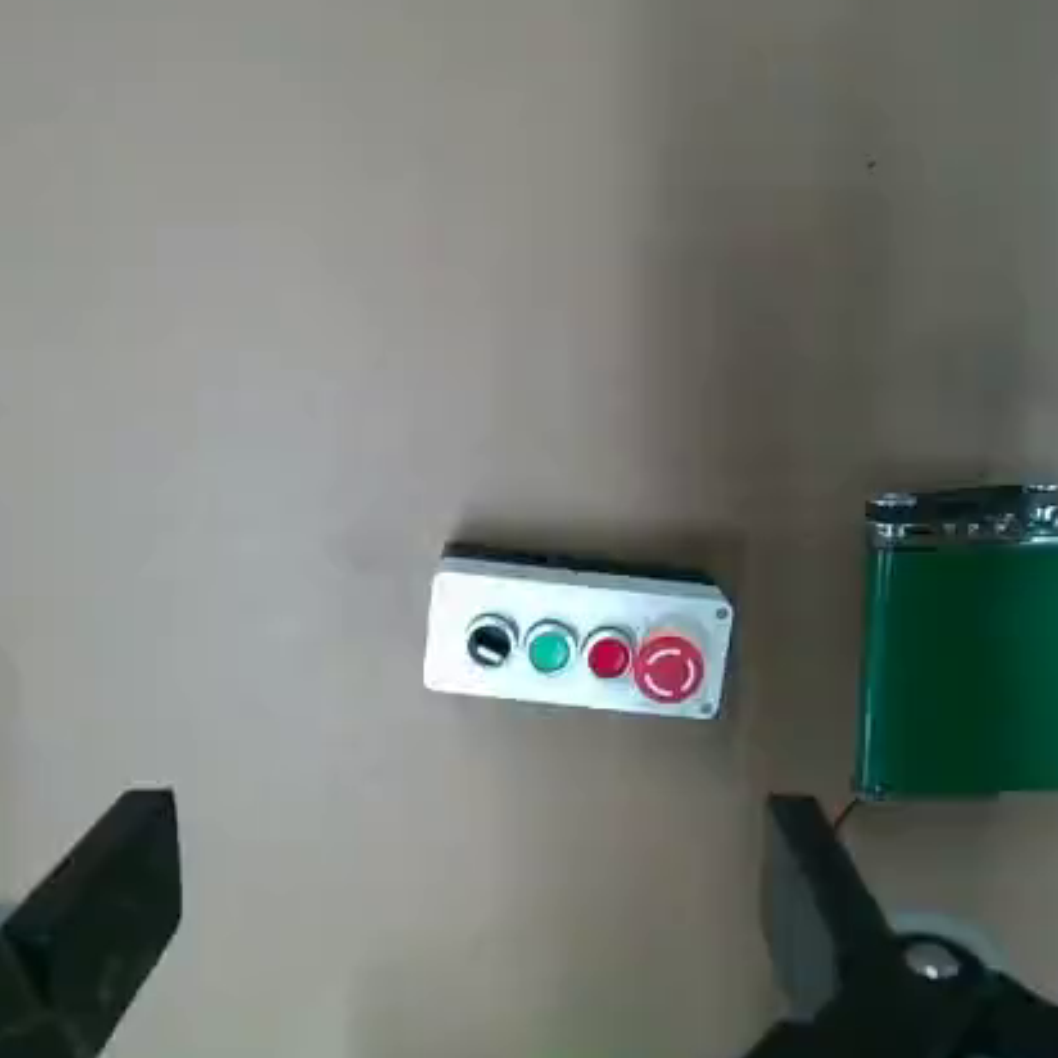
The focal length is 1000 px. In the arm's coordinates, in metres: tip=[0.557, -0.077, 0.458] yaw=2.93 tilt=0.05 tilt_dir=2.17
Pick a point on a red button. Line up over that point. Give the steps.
Red button: pixel (671, 663)
Going straight down, the gripper lands at: (502, 449)
Gap right in the image ≈ 0.093 m
Gap up in the image ≈ -0.108 m
Image right, in the arm's axes = (cos(yaw), sin(yaw)) = (cos(2.93), sin(2.93)) = (-0.978, 0.210)
Image up, in the arm's axes = (-sin(yaw), cos(yaw)) = (-0.210, -0.978)
Move = gap right * image right + gap up * image up = 0.093 * (-0.978, 0.210) + (-0.108) * (-0.210, -0.978) = (-0.068, 0.125) m
New position = tip + move = (0.557, -0.077) + (-0.068, 0.125) = (0.489, 0.048) m
Length of the move = sqrt((-0.068)^2 + 0.125^2) = 0.142 m
Lined up before the move (within 0.02 m)? 0.142 >= 0.02, so no
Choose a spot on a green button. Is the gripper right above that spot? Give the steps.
Green button: pixel (553, 650)
Going straight down, the gripper lands at: (502, 449)
Gap right in the image ≈ 0.028 m
Gap up in the image ≈ -0.103 m
Image right, in the arm's axes = (cos(yaw), sin(yaw)) = (cos(2.93), sin(2.93)) = (-0.978, 0.210)
Image up, in the arm's axes = (-sin(yaw), cos(yaw)) = (-0.210, -0.978)
Move = gap right * image right + gap up * image up = 0.028 * (-0.978, 0.210) + (-0.103) * (-0.210, -0.978) = (-0.006, 0.107) m
New position = tip + move = (0.557, -0.077) + (-0.006, 0.107) = (0.551, 0.030) m
Length of the move = sqrt((-0.006)^2 + 0.107^2) = 0.107 m
Lined up (within 0.02 m)? 0.107 >= 0.02, so no
